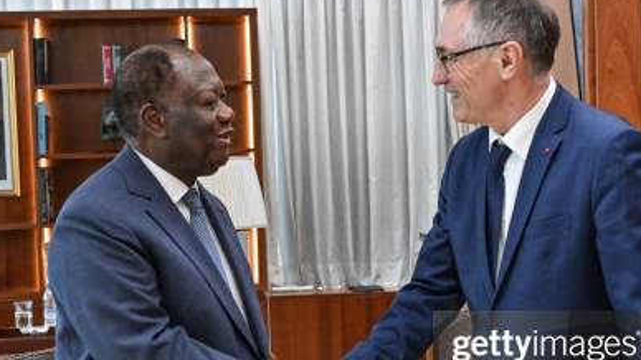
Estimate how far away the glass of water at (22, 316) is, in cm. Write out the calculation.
Edge pixels: (22, 300), (24, 333)
Real size: about 13.7 cm
Size in pixels = sqrt((24 - 22)^2 + (333 - 300)^2) = 33 px
Focal length: about 1160 px
Depth = focal length * real size / size in pixels = 1160 * 13.7 / 33 = 481.6 cm
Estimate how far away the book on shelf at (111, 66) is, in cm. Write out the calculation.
Edge pixels: (110, 43), (110, 84)
Real size: about 25.4 cm
Size in pixels = 84 - 43 = 41 px
Depth = focal length * real size / size in pixels = 1160 * 25.4 / 41 = 718.6 cm
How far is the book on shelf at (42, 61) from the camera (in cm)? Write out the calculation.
Edge pixels: (40, 37), (42, 85)
Real size: about 29.4 cm
Size in pixels = sqrt((42 - 40)^2 + (85 - 37)^2) = 48 px
Depth = focal length * real size / size in pixels = 1160 * 29.4 / 48 = 710.5 cm
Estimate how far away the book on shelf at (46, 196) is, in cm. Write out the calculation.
Edge pixels: (44, 166), (47, 226)
Real size: about 36.4 cm
Size in pixels = sqrt((47 - 44)^2 + (226 - 166)^2) = 60 px
Depth = focal length * real size / size in pixels = 1160 * 36.4 / 60 = 703.7 cm
